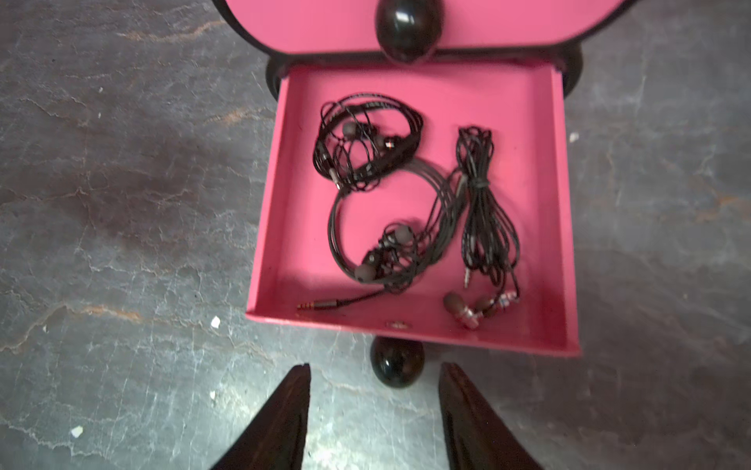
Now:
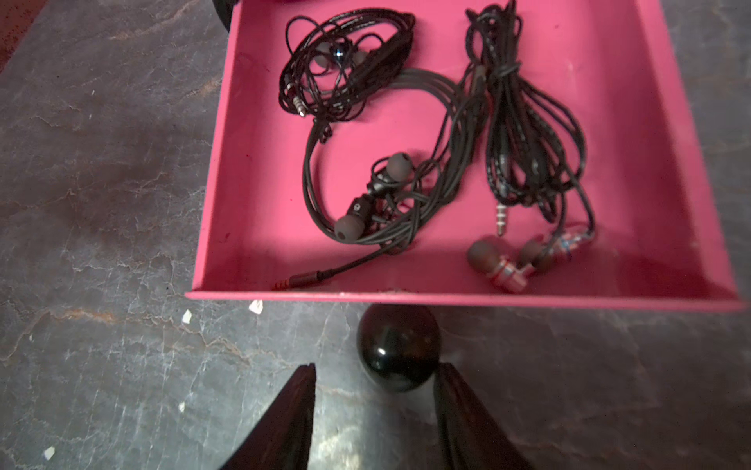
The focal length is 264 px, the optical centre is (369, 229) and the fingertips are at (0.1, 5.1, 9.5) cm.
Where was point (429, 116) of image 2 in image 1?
[424, 195]
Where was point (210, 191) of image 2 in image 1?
[262, 231]
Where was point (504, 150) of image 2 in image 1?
[474, 233]
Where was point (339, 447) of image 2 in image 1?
[344, 423]
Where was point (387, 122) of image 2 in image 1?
[394, 193]
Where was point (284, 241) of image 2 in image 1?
[309, 272]
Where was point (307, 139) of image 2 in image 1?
[334, 198]
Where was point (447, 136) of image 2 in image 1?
[436, 214]
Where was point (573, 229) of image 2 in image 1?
[508, 292]
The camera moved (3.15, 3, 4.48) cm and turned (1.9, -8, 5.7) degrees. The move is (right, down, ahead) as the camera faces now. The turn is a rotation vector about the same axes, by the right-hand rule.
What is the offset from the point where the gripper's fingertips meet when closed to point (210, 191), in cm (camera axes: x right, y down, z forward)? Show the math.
Same point in image 1: (262, 231)
Lens distortion: small
With the camera's turn undone = (262, 231) rotated by (-1.9, 8, -5.7) degrees = (304, 248)
Disparity in x = 304 - 210 = 94 px
Pixels from centre = 304 - 369 = -65 px
Depth = (focal length * move right - pixels from centre * move ahead) / disparity = (264 * 3.15 - (-65) * 4.48) / 94 = (831.6 - (-291.2)) / 94 = 1122.8 / 94 = 11.9 cm
Right of the camera = (x - centre x) * depth / focal length = (210 - 369) * 11.9 / 264 = -7.2 cm
Down from the camera = (y - centre y) * depth / focal length = (191 - 229) * 11.9 / 264 = -1.7 cm
Offset = (right, down, depth) - fingertips = (-7.2, -1.7, 11.9) - (0.1, 5.1, 9.5) = (-7.3, -6.8, 2.4) cm
Between the fingers? no
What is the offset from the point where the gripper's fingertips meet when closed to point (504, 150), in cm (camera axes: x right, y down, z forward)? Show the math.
Same point in image 1: (474, 233)
Lens distortion: small
With the camera's turn undone = (474, 233) rotated by (-1.9, 8, -5.7) degrees = (520, 229)
Disparity in y = 229 - 150 = 79 px
Pixels from centre = 229 - 229 = 0 px
Depth = (focal length * move down - pixels from centre * move ahead) / disparity = (264 * 3 - 0 * 4.48) / 79 = (792 - 0) / 79 = 792 / 79 = 10.0 cm
Right of the camera ~ 5.1 cm
Down from the camera ~ -2.8 cm
Offset = (right, down, depth) - fingertips = (5.1, -2.8, 10.0) - (0.1, 5.1, 9.5) = (5.0, -7.9, 0.5) cm
Between the fingers? no
